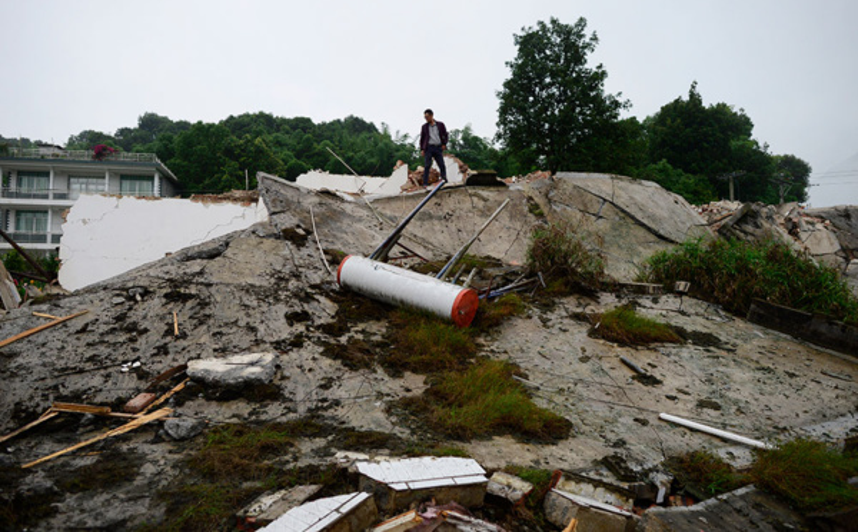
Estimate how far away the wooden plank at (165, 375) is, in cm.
337.6
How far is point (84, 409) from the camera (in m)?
2.928
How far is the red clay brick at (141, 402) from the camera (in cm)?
302.7
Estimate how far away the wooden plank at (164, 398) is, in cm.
320.7
